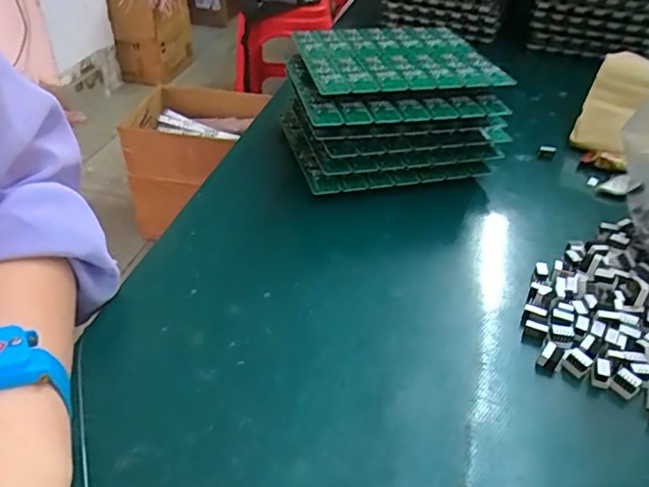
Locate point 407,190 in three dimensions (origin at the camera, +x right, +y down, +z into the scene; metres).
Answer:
(0.066, -0.042, 0.436)

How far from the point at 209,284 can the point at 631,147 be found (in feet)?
0.977

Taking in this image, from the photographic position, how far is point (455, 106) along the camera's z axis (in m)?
0.414

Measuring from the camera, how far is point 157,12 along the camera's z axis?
183.1cm

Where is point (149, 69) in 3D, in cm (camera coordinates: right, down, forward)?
(-62.4, -62.0, 196.2)

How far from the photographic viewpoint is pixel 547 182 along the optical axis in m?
0.478

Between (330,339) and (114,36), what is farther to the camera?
(114,36)

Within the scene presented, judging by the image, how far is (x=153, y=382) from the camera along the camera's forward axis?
29.2 cm

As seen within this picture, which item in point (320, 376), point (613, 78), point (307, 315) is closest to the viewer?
point (320, 376)

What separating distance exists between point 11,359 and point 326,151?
26.0 cm

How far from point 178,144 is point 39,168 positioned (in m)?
0.978

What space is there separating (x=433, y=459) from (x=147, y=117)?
1243mm

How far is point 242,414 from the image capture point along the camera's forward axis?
27.7cm

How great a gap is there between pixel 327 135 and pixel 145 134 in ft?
3.132

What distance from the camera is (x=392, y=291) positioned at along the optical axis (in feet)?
1.160

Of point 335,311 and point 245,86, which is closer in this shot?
point 335,311

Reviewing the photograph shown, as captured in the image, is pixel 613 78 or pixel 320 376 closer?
pixel 320 376

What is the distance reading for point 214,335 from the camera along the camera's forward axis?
0.316 metres

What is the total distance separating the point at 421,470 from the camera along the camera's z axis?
259 mm

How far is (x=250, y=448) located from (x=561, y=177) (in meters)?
0.371

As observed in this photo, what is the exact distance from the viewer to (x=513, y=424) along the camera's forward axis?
287mm

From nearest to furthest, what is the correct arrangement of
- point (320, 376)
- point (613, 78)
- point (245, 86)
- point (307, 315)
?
1. point (320, 376)
2. point (307, 315)
3. point (613, 78)
4. point (245, 86)

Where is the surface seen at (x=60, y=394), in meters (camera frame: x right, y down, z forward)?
(-0.110, 0.063, 0.229)
